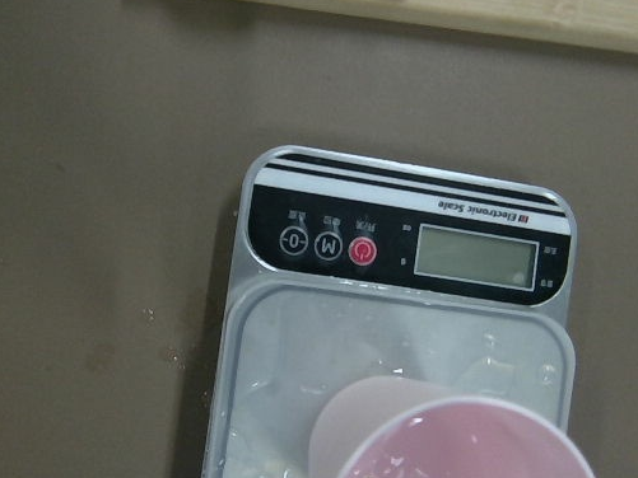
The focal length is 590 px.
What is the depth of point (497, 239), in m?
0.25
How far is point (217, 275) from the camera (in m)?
0.26
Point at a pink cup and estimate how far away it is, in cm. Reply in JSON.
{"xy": [420, 468], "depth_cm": 21.3}
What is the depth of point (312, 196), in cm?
24.2
